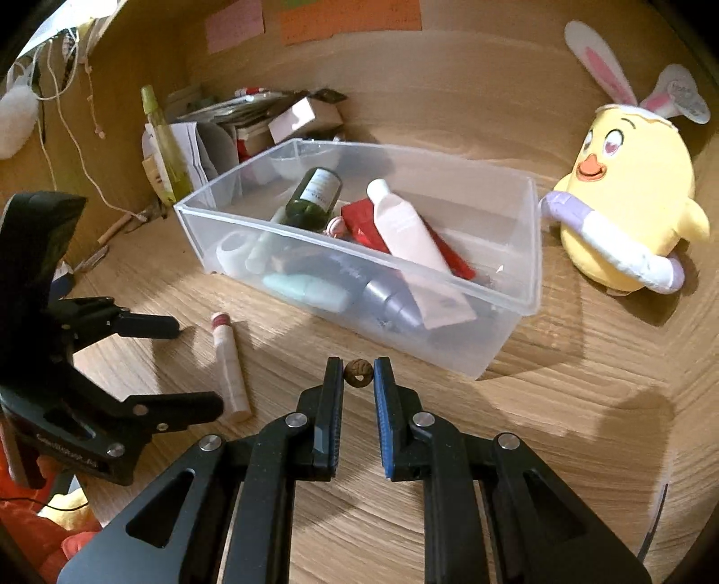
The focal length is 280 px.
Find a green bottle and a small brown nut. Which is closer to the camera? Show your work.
Green bottle: at (310, 205), depth ≈ 22.9 cm
Small brown nut: at (358, 372), depth ≈ 12.2 cm
Depths: 12.2 < 22.9
Answer: small brown nut
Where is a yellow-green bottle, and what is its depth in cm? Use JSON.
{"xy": [168, 147], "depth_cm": 28.9}
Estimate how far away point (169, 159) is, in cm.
30.0
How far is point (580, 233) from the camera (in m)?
0.148
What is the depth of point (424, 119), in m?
0.287
